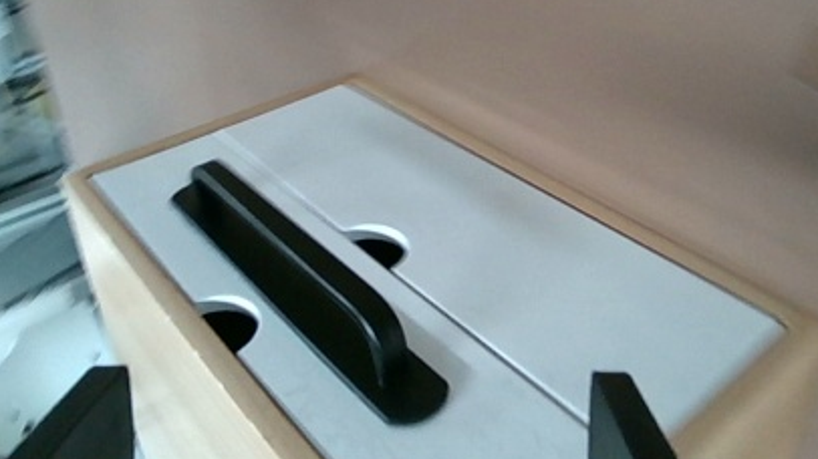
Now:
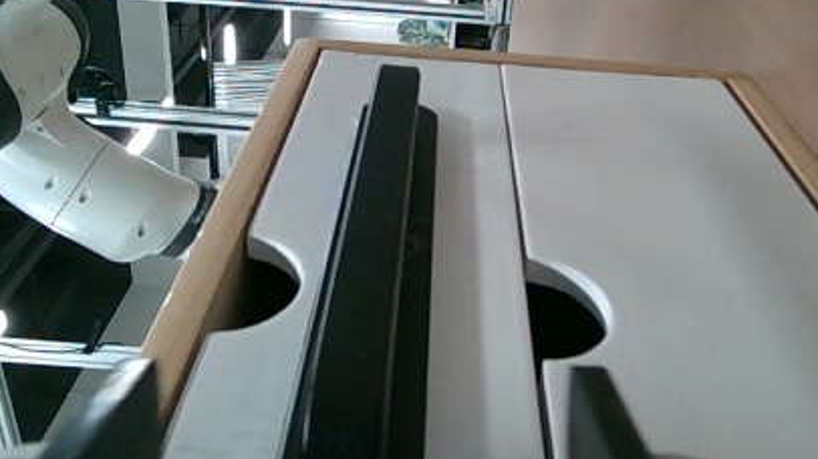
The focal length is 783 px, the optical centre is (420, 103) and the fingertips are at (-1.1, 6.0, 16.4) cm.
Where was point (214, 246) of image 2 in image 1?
[186, 317]
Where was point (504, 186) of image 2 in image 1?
[295, 202]
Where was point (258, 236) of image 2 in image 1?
[200, 299]
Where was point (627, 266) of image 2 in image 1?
[387, 209]
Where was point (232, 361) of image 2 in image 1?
[264, 353]
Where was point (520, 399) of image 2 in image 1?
[400, 280]
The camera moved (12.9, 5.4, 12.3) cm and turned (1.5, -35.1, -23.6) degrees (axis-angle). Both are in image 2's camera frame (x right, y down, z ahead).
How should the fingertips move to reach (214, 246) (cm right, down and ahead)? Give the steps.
In image 1: (186, 317)
Lens distortion: small
Without the rotation = (186, 317) rotated by (-1.5, 35.1, 23.6) degrees = (595, 323)
Parallax in x = 595 − 214 = 381 px
Pixels from centre = 595 − 420 = 175 px
Depth = (focal length × move right − pixels from centre × move ahead) ÷ parallax = (783 × 12.9 − 175 × 12.3) ÷ 381 = (10100.7 − 2152.5) ÷ 381 = 7948.2 ÷ 381 = 20.9 cm
Right of the camera = (x − centre x) × depth ÷ focal length = (214 − 420) × 20.9 ÷ 783 = -5.5 cm
Down from the camera = (y − centre y) × depth ÷ focal length = (246 − 103) × 20.9 ÷ 783 = 3.8 cm
From the fingertips = (right, down, depth) − fingertips = (-5.5, 3.8, 20.9) − (-1.1, 6.0, 16.4) = (-4.4, -2.2, 4.5) cm
Between the fingers? no
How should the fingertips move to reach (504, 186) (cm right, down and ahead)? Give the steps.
In image 1: (295, 202)
Lens distortion: small
Without the rotation = (295, 202) rotated by (-1.5, 35.1, 23.6) degrees = (748, 274)
Parallax in x = 748 − 504 = 244 px
Pixels from centre = 748 − 420 = 328 px
Depth = (focal length × move right − pixels from centre × move ahead) ÷ parallax = (783 × 12.9 − 328 × 12.3) ÷ 244 = (10100.7 − 4034.4) ÷ 244 = 6066.3 ÷ 244 = 24.9 cm
Right of the camera = (x − centre x) × depth ÷ focal length = (504 − 420) × 24.9 ÷ 783 = 2.7 cm
Down from the camera = (y − centre y) × depth ÷ focal length = (186 − 103) × 24.9 ÷ 783 = 2.6 cm
From the fingertips = (right, down, depth) − fingertips = (2.7, 2.6, 24.9) − (-1.1, 6.0, 16.4) = (3.8, -3.4, 8.5) cm
Between the fingers? no
